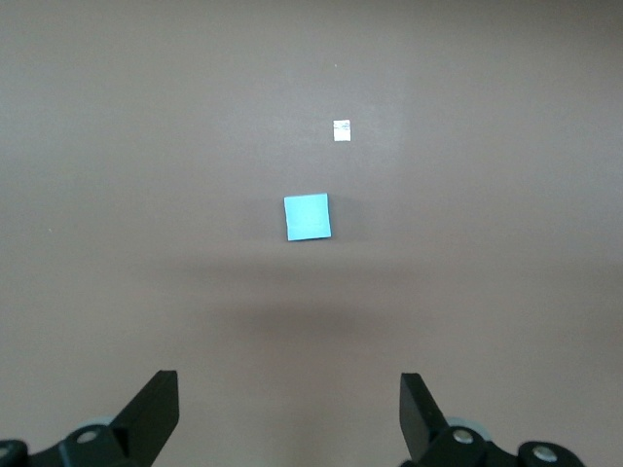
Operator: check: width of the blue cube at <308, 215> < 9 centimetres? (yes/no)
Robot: yes
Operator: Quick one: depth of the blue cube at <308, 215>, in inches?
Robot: The camera is 22 inches from the blue cube at <308, 215>.
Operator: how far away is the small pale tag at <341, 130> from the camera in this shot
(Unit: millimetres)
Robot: Looks like 555 millimetres.
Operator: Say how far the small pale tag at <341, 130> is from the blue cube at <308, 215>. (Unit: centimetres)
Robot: Just about 13 centimetres.
